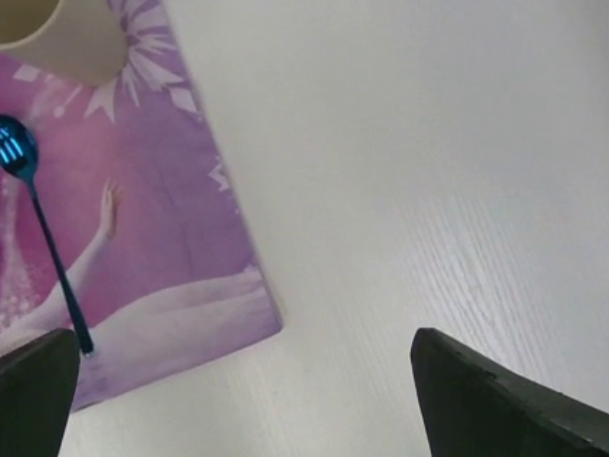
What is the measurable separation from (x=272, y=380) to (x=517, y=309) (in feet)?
0.629

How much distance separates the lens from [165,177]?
1.465ft

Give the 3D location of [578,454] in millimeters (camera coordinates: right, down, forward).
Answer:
(37, 30, 77)

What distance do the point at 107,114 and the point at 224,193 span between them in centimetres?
11.9

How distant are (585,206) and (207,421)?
328mm

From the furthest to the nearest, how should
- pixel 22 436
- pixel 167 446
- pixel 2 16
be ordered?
pixel 167 446, pixel 2 16, pixel 22 436

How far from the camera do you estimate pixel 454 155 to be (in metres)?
0.436

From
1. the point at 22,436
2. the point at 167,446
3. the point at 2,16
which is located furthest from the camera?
the point at 167,446

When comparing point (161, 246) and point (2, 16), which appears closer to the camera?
point (2, 16)

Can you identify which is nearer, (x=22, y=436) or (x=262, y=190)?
(x=22, y=436)

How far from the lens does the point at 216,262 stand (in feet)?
1.444

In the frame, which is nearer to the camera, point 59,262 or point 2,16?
point 2,16

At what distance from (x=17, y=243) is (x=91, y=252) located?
0.217 ft

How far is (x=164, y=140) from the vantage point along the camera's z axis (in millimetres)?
448

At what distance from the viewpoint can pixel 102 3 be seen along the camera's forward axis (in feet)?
1.302

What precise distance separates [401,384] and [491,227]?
135mm

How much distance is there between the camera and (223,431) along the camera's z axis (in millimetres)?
435

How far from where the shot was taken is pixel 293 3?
45.1cm

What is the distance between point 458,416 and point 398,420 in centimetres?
32.9

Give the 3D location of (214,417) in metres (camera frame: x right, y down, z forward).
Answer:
(-0.071, 0.150, 0.436)

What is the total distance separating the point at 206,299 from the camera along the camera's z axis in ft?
1.441

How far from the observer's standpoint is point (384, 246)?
435mm

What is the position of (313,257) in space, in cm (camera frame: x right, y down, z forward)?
(0.7, 2.3, 43.8)
